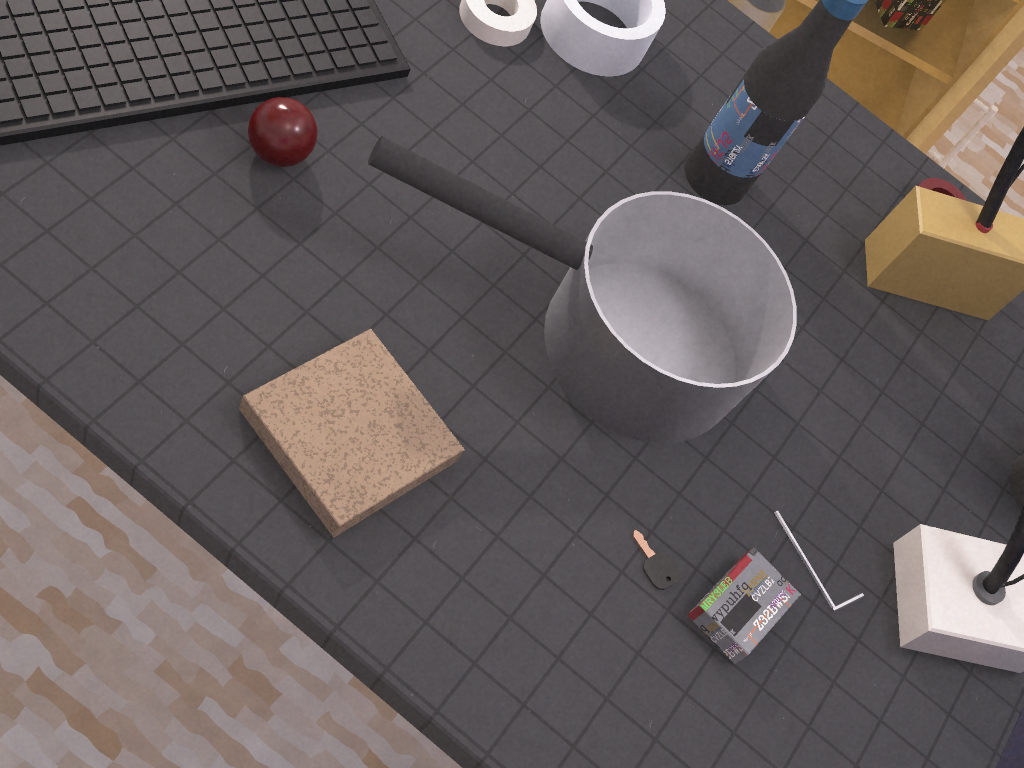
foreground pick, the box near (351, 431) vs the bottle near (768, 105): the box
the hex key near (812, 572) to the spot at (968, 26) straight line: 1610mm
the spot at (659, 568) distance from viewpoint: 968mm
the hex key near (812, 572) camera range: 1007mm
